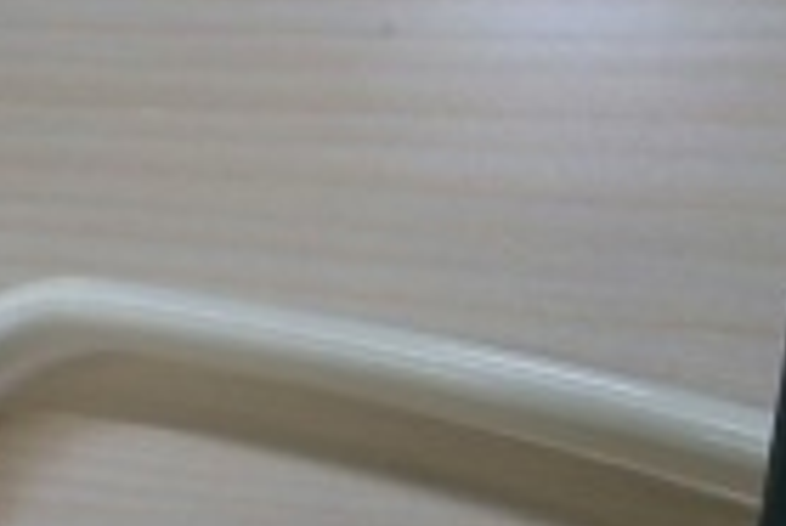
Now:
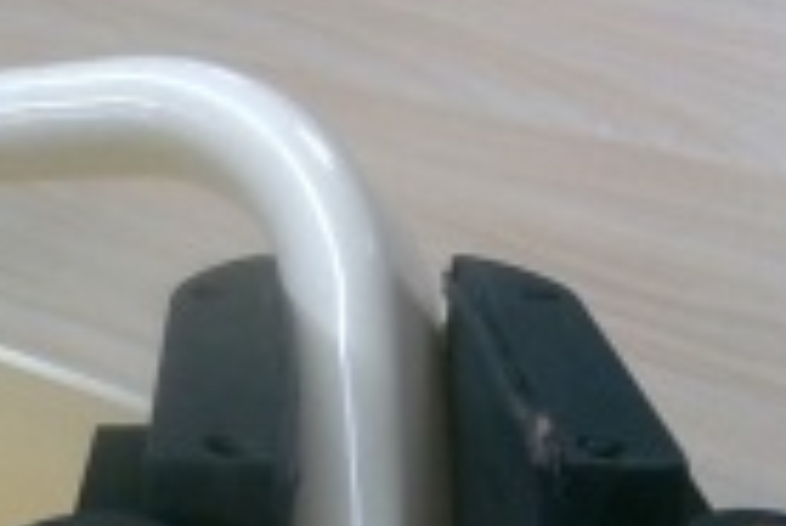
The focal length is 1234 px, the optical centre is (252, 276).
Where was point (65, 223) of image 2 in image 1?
out of view
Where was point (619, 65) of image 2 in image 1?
out of view
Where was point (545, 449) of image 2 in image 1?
on the gripper
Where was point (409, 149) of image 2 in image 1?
out of view
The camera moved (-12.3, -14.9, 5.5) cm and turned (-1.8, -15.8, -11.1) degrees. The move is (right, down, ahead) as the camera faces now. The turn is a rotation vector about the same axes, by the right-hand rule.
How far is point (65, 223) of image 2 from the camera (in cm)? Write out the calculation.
In image 1: out of view, so can't triangulate
Depth by eye ~ 40.1 cm
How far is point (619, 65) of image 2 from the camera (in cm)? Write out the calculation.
In image 1: out of view, so can't triangulate
Depth by eye ~ 36.8 cm
